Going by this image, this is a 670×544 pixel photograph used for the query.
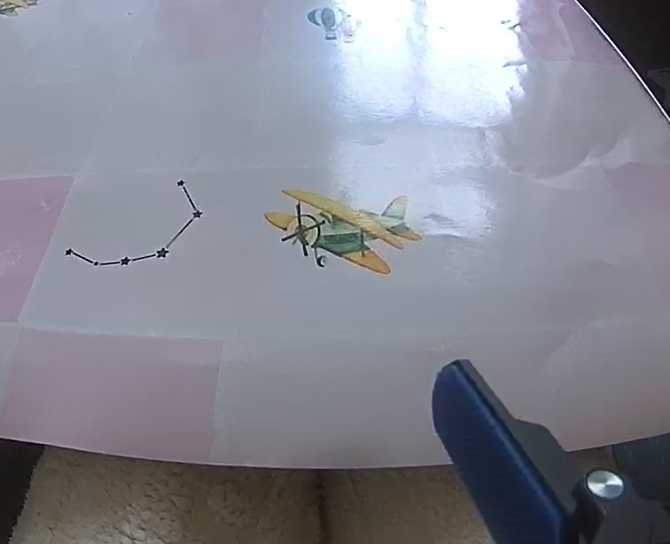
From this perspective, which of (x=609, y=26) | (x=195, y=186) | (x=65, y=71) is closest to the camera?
(x=195, y=186)

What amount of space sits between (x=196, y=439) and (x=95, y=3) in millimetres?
366

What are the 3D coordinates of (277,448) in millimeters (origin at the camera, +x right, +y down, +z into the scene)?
(-17, 59, 176)

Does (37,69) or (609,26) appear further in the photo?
(609,26)

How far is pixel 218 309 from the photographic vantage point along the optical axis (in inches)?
8.19

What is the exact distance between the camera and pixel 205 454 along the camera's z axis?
17.3cm

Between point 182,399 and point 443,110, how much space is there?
0.659 ft

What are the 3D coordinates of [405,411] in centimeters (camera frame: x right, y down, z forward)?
(2.6, 4.8, 18.6)

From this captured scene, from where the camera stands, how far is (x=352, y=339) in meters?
0.20

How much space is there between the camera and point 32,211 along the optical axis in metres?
0.23

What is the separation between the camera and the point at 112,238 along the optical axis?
226 mm

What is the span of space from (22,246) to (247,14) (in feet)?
0.76

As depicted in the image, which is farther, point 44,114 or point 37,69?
point 37,69

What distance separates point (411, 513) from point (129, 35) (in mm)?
339

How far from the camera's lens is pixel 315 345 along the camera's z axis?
0.658 feet

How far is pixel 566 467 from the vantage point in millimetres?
84

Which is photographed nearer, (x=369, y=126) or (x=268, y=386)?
(x=268, y=386)

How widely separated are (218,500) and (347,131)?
0.18 meters

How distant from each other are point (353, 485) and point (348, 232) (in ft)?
0.35

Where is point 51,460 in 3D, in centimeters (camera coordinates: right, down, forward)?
(-10.5, 7.6, 18.3)

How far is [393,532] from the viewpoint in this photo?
0.19 metres

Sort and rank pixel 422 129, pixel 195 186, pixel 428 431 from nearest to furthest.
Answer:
pixel 428 431, pixel 195 186, pixel 422 129

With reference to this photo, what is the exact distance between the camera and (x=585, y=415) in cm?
18.5
